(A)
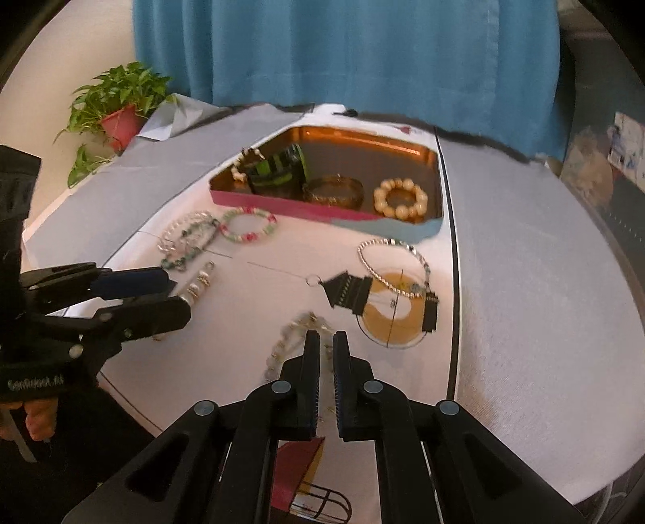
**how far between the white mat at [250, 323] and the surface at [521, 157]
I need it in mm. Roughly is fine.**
672 millimeters

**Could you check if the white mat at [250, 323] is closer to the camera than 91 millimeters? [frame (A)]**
nope

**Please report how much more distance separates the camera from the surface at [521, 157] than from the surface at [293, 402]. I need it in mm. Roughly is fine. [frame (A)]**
338 millimeters

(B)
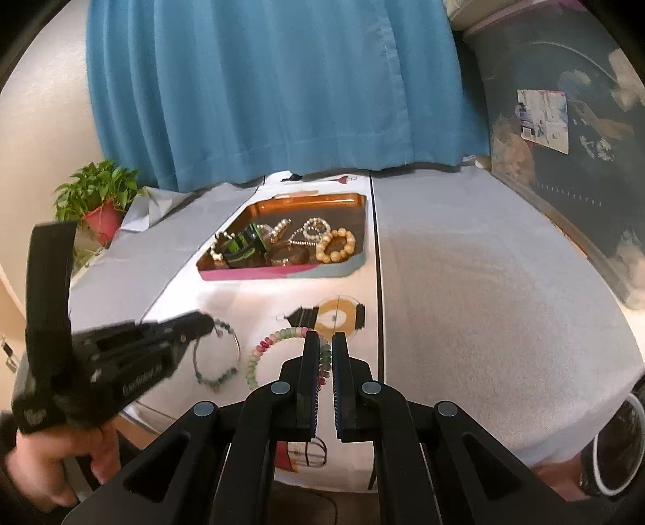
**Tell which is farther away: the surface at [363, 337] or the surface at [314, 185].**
the surface at [314, 185]

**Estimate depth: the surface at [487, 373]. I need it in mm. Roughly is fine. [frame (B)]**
159 millimeters

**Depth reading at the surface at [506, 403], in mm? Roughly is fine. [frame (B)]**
133 millimeters

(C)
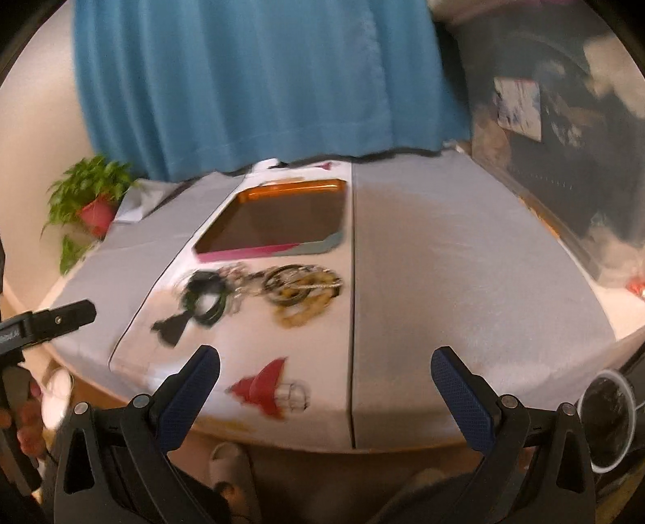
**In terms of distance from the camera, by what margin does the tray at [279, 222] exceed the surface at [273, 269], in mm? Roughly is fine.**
108 millimeters

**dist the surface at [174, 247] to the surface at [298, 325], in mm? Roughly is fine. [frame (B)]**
381 millimeters

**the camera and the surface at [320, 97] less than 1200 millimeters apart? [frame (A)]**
yep

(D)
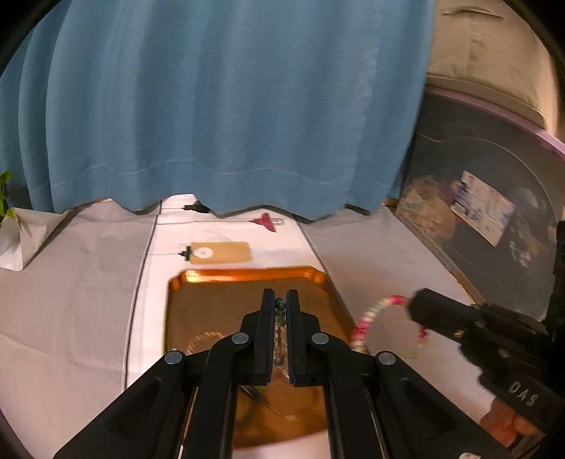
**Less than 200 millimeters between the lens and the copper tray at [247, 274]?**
nope

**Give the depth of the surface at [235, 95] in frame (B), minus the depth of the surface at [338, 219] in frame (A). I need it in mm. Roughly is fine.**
328 millimeters

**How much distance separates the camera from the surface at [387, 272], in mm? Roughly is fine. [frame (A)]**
179 millimeters

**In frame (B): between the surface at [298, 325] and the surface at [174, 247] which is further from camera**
the surface at [174, 247]

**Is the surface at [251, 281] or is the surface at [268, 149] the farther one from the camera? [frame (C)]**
the surface at [268, 149]

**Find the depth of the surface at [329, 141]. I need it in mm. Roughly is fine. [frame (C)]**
630 millimeters

